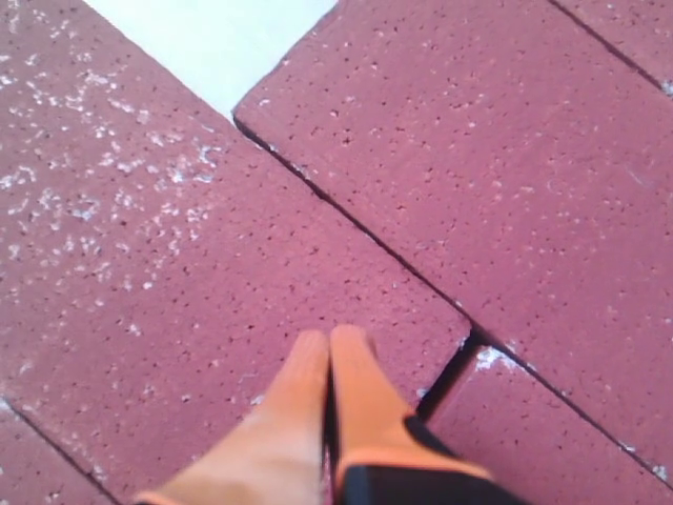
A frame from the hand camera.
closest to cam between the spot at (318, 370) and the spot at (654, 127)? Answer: Of the spot at (318, 370) and the spot at (654, 127), the camera is closer to the spot at (318, 370).
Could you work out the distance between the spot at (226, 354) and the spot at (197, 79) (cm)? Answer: The distance separating the spot at (226, 354) and the spot at (197, 79) is roughly 10.2 cm.
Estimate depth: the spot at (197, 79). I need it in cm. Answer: From the viewpoint of this photo, the spot at (197, 79) is 19.6 cm away.
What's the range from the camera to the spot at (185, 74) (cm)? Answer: Measured from the camera, the spot at (185, 74) is 19.6 cm away.
